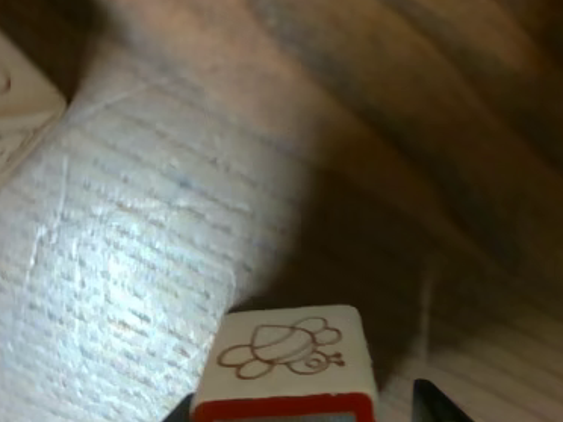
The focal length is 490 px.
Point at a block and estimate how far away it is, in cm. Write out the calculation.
Pixel: (286, 398)
Edges: (192, 420), (374, 414)
Apparent size = √((374 − 192)² + (420 − 414)²) = 182 px
Real size ≈ 2.9 cm
Distance from the camera = focal length × real size / apparent size = 490 × 2.9 / 182 = 7.8 cm
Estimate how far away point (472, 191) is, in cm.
9.6
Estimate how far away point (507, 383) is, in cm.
11.0
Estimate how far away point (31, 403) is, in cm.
11.5
